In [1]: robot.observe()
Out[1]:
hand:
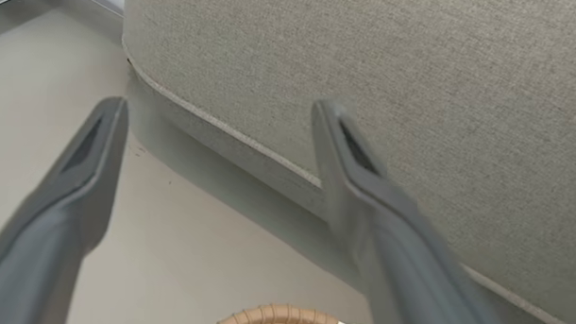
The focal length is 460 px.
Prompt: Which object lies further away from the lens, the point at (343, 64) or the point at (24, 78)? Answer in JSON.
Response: {"estimate": "point at (24, 78)"}

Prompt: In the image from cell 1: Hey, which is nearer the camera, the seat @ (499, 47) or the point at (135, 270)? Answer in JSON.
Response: {"estimate": "seat @ (499, 47)"}

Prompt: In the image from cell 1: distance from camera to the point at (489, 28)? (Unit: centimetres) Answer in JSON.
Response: {"estimate_cm": 26.0}

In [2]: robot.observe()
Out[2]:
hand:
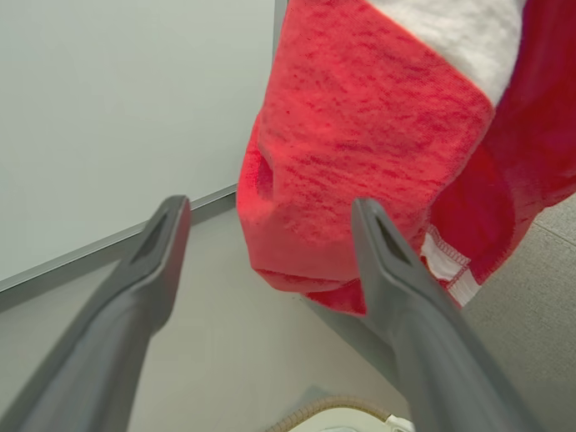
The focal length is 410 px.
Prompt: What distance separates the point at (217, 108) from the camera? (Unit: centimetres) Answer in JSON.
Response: {"estimate_cm": 66.4}

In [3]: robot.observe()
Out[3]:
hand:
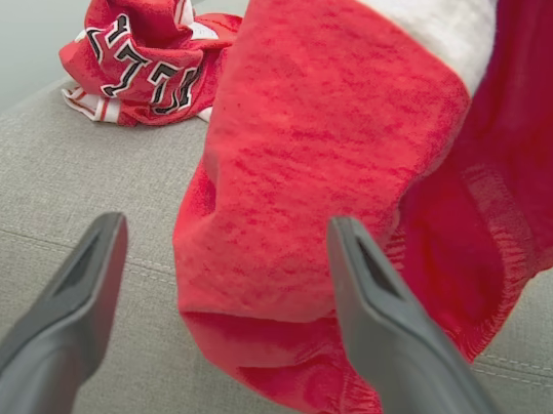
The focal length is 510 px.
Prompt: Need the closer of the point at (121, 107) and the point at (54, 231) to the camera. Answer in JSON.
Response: {"estimate": "point at (54, 231)"}

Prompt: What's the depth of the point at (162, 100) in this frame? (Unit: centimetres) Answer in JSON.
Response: {"estimate_cm": 37.6}

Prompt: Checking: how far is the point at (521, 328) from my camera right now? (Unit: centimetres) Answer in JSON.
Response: {"estimate_cm": 30.7}

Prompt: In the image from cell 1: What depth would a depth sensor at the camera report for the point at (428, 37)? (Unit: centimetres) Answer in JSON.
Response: {"estimate_cm": 27.1}

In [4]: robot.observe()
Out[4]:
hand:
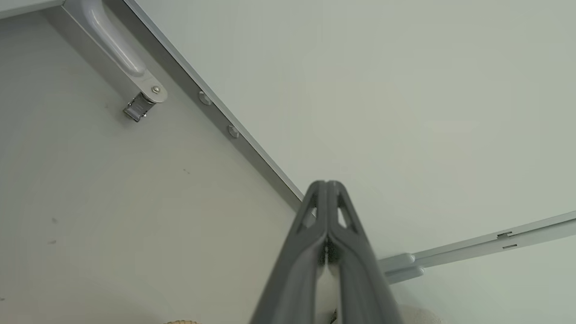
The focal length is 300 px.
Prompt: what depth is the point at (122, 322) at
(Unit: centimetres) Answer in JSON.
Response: {"estimate_cm": 42.4}

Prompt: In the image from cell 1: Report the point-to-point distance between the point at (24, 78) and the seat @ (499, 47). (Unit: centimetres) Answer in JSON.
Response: {"estimate_cm": 46.7}

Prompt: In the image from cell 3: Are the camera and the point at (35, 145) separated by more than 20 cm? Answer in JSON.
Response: {"estimate": true}

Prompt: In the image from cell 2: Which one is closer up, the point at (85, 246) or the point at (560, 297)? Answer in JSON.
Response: {"estimate": "point at (560, 297)"}

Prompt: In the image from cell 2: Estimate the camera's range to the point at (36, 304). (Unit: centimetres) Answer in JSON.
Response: {"estimate_cm": 61.9}

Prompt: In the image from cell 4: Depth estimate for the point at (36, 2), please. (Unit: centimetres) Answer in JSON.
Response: {"estimate_cm": 42.9}

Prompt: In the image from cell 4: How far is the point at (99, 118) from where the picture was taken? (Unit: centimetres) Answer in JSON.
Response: {"estimate_cm": 52.0}

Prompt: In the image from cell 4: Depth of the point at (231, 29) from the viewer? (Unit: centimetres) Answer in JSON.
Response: {"estimate_cm": 55.9}

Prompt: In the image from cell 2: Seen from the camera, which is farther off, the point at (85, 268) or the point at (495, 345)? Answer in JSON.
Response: {"estimate": "point at (85, 268)"}

